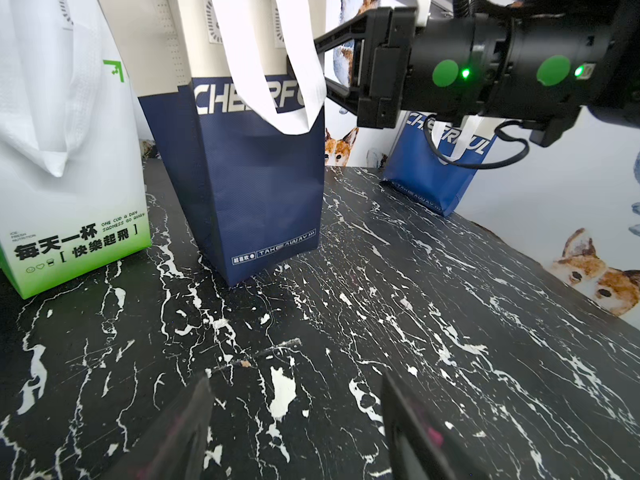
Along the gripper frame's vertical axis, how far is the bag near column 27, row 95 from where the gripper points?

Up 85 mm.

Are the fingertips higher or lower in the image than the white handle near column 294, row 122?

Lower.

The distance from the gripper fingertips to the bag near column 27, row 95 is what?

238 mm.

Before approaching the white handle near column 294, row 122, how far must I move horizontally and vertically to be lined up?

Left 3 mm, up 68 mm.

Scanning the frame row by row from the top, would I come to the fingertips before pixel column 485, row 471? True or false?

True.

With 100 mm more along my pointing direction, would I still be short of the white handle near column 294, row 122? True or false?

True.

